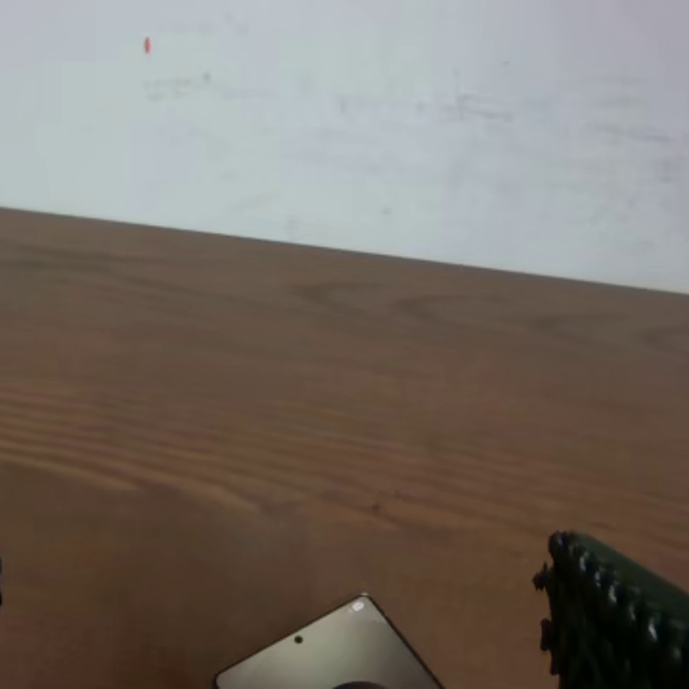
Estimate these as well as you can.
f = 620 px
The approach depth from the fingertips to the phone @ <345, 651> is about 0.10 metres.
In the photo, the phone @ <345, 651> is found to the right of the gripper.
